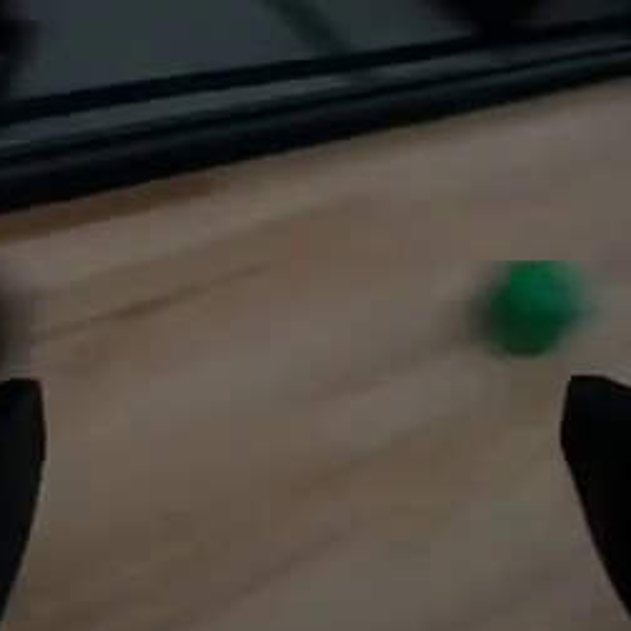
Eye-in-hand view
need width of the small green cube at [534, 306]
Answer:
4.3 cm
